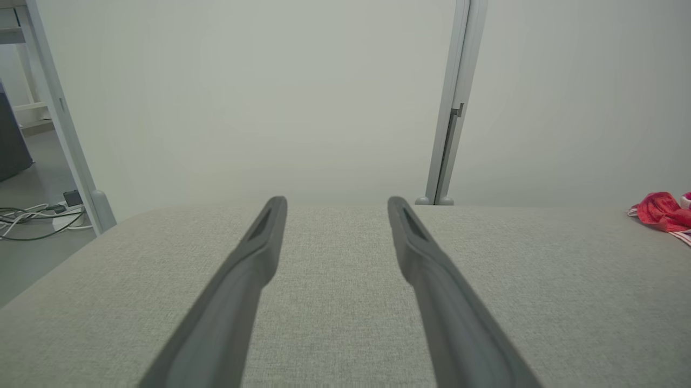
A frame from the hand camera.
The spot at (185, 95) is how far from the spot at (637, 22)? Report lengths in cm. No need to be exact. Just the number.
109

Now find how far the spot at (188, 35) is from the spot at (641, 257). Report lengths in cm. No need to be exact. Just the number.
91

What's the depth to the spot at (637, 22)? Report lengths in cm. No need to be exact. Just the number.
57

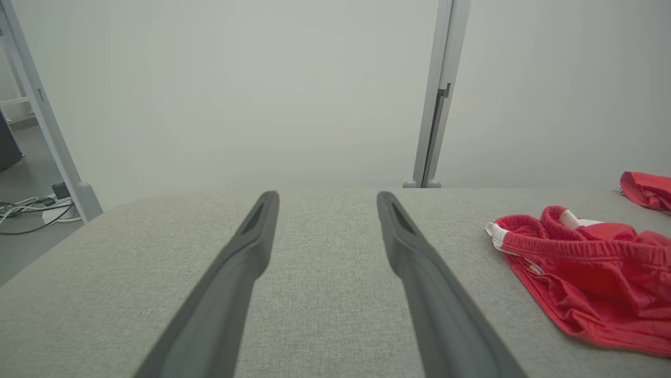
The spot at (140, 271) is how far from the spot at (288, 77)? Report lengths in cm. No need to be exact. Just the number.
50

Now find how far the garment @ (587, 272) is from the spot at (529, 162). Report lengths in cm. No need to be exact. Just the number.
64

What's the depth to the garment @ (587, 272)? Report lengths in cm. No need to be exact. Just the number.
20

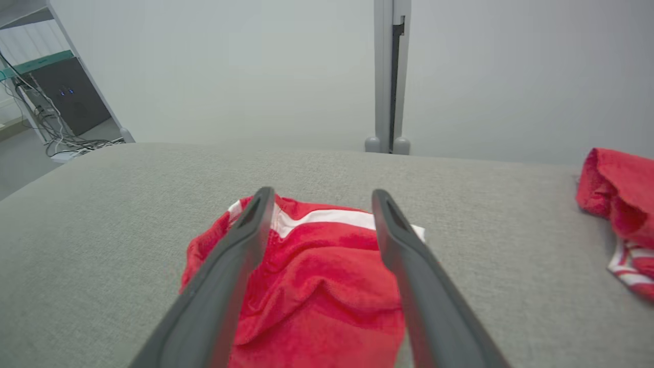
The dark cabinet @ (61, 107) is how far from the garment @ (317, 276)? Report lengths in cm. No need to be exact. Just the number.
213

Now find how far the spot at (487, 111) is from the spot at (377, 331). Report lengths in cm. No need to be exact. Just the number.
55

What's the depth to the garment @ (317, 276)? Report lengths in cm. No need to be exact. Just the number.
14

